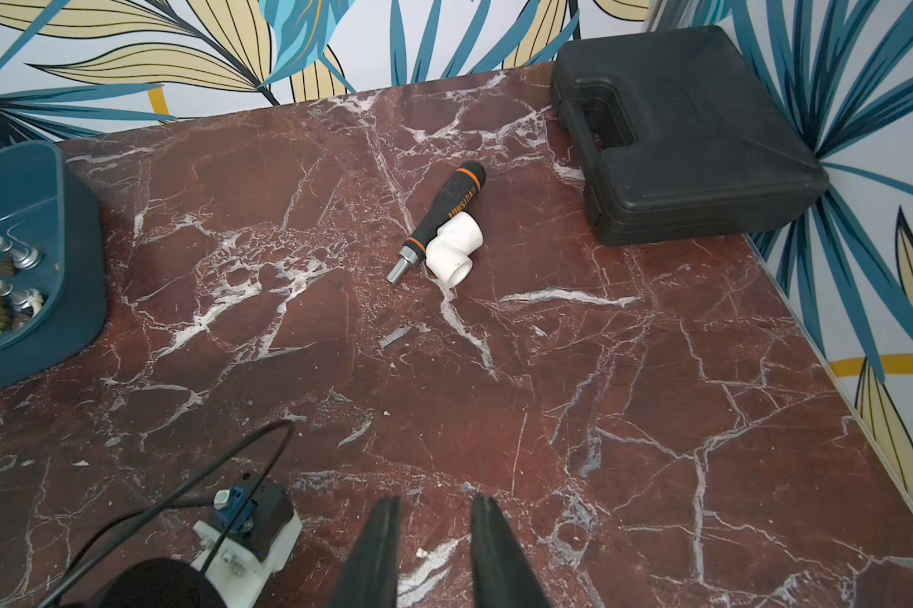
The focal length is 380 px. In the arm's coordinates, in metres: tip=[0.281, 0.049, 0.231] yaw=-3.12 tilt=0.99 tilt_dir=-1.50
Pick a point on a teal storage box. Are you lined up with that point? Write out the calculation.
Teal storage box: pixel (81, 261)
Going straight down, the gripper lands at: (451, 529)
Error right in the picture: about -0.354 m
Error up in the picture: about 0.205 m
Picture right, in the arm's axes = (cos(yaw), sin(yaw)) = (cos(-3.12), sin(-3.12)) = (-1.000, -0.022)
Picture up, in the arm's axes = (-sin(yaw), cos(yaw)) = (0.022, -1.000)
Move = error right * picture right + error up * picture up = -0.354 * (-1.000, -0.022) + 0.205 * (0.022, -1.000) = (0.359, -0.197) m
New position = tip + move = (0.281, 0.049) + (0.359, -0.197) = (0.640, -0.148) m
Length of the move = sqrt(0.359^2 + (-0.197)^2) = 0.409 m
Lined up (within 0.02 m)? 0.409 >= 0.02, so no
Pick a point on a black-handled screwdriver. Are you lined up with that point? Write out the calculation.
Black-handled screwdriver: pixel (442, 216)
Going straight down, the gripper lands at: (451, 529)
Error right in the picture: about -0.005 m
Error up in the picture: about 0.258 m
Picture right, in the arm's axes = (cos(yaw), sin(yaw)) = (cos(-3.12), sin(-3.12)) = (-1.000, -0.022)
Picture up, in the arm's axes = (-sin(yaw), cos(yaw)) = (0.022, -1.000)
Move = error right * picture right + error up * picture up = -0.005 * (-1.000, -0.022) + 0.258 * (0.022, -1.000) = (0.011, -0.258) m
New position = tip + move = (0.281, 0.049) + (0.011, -0.258) = (0.292, -0.209) m
Length of the move = sqrt(0.011^2 + (-0.258)^2) = 0.258 m
Lined up (within 0.02 m)? 0.258 >= 0.02, so no
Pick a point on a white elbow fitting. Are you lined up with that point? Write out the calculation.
White elbow fitting: pixel (454, 249)
Going straight down, the gripper lands at: (451, 529)
Error right in the picture: about 0.006 m
Error up in the picture: about 0.216 m
Picture right, in the arm's axes = (cos(yaw), sin(yaw)) = (cos(-3.12), sin(-3.12)) = (-1.000, -0.022)
Picture up, in the arm's axes = (-sin(yaw), cos(yaw)) = (0.022, -1.000)
Move = error right * picture right + error up * picture up = 0.006 * (-1.000, -0.022) + 0.216 * (0.022, -1.000) = (-0.001, -0.216) m
New position = tip + move = (0.281, 0.049) + (-0.001, -0.216) = (0.280, -0.167) m
Length of the move = sqrt((-0.001)^2 + (-0.216)^2) = 0.216 m
Lined up (within 0.02 m)? 0.216 >= 0.02, so no
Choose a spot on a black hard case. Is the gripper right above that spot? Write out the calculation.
Black hard case: pixel (682, 141)
Going straight down, the gripper lands at: (451, 529)
Error right in the picture: about 0.219 m
Error up in the picture: about 0.294 m
Picture right, in the arm's axes = (cos(yaw), sin(yaw)) = (cos(-3.12), sin(-3.12)) = (-1.000, -0.022)
Picture up, in the arm's axes = (-sin(yaw), cos(yaw)) = (0.022, -1.000)
Move = error right * picture right + error up * picture up = 0.219 * (-1.000, -0.022) + 0.294 * (0.022, -1.000) = (-0.213, -0.299) m
New position = tip + move = (0.281, 0.049) + (-0.213, -0.299) = (0.068, -0.250) m
Length of the move = sqrt((-0.213)^2 + (-0.299)^2) = 0.367 m
Lined up (within 0.02 m)? 0.367 >= 0.02, so no
